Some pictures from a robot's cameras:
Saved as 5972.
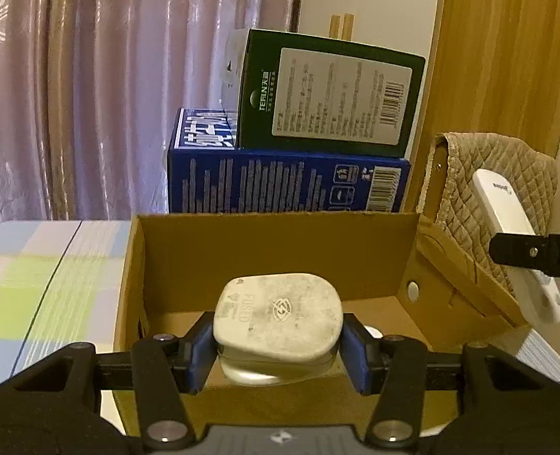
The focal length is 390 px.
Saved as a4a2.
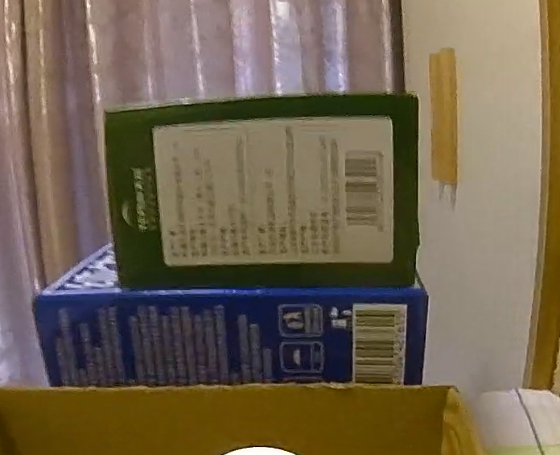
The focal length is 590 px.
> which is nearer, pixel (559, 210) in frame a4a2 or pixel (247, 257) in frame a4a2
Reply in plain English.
That's pixel (247, 257) in frame a4a2.
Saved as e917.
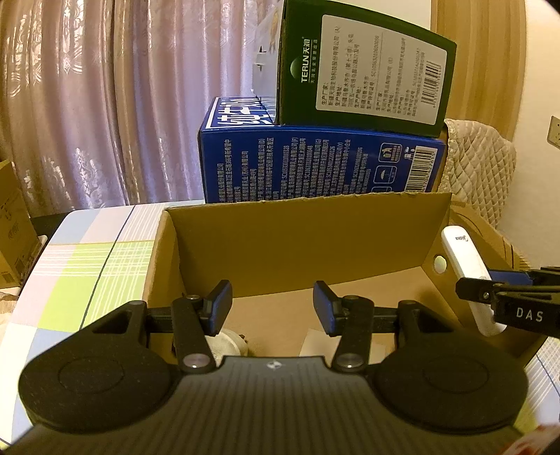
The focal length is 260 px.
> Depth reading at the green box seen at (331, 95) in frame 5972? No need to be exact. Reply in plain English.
Close to 39 cm.
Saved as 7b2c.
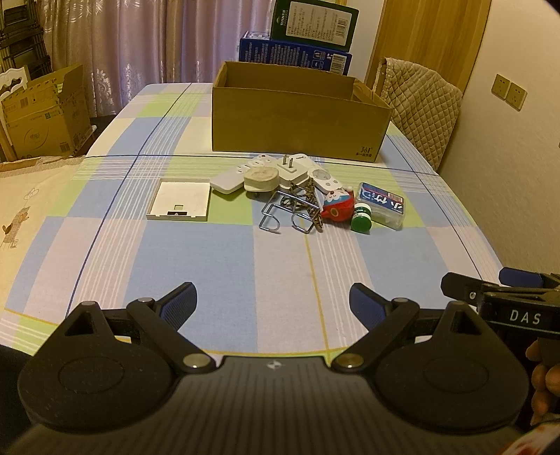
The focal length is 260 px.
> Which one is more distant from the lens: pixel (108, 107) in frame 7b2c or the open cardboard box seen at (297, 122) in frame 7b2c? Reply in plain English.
I'd go with pixel (108, 107) in frame 7b2c.
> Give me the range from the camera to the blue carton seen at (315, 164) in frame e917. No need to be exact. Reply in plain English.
The blue carton seen at (315, 164) in frame e917 sits about 25 cm away.
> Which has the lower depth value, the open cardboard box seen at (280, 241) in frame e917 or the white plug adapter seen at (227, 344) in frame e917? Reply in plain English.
the white plug adapter
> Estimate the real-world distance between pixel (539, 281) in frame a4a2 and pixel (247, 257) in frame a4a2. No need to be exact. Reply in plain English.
It comes to 37 cm.
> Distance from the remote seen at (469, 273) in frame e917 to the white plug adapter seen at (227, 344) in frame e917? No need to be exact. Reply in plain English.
It's about 22 cm.
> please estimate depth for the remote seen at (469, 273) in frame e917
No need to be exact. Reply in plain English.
It's about 18 cm away.
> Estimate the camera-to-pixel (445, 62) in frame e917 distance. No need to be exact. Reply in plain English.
20 cm or so.
